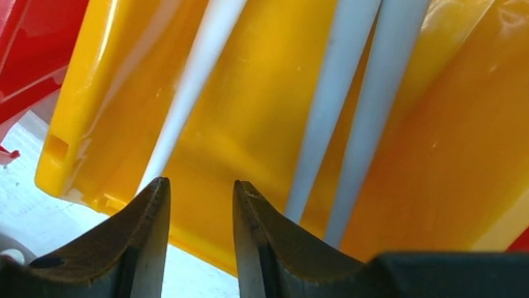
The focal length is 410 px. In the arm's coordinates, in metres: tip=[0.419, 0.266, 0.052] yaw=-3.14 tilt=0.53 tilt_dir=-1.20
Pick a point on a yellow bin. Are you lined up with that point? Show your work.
Yellow bin: pixel (261, 129)
Where the gripper would land: (218, 146)
Error right in the image ≈ 0.019 m
Error up in the image ≈ 0.010 m
Image right, in the arm's axes = (cos(yaw), sin(yaw)) = (cos(-3.14), sin(-3.14)) = (-1.000, -0.002)
Image up, in the arm's axes = (-sin(yaw), cos(yaw)) = (0.002, -1.000)
Move = error right × image right + error up × image up = 0.019 × (-1.000, -0.002) + 0.010 × (0.002, -1.000) = (-0.019, -0.010) m
Goal = tip + move = (0.419, 0.266) + (-0.019, -0.010) = (0.400, 0.256) m
Distance to move = √((-0.019)² + (-0.010)²) = 0.021 m
Lined up (within 0.02 m)? 0.021 ≥ 0.02, so no
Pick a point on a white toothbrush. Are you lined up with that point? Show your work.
White toothbrush: pixel (220, 4)
Where the gripper would land: (218, 146)
Error right in the image ≈ 0.005 m
Error up in the image ≈ 0.064 m
Image right, in the arm's axes = (cos(yaw), sin(yaw)) = (cos(-3.14), sin(-3.14)) = (-1.000, -0.002)
Image up, in the arm's axes = (-sin(yaw), cos(yaw)) = (0.002, -1.000)
Move = error right × image right + error up × image up = 0.005 × (-1.000, -0.002) + 0.064 × (0.002, -1.000) = (-0.005, -0.064) m
Goal = tip + move = (0.419, 0.266) + (-0.005, -0.064) = (0.414, 0.202) m
Distance to move = √((-0.005)² + (-0.064)²) = 0.064 m
Lined up (within 0.02 m)? 0.064 ≥ 0.02, so no
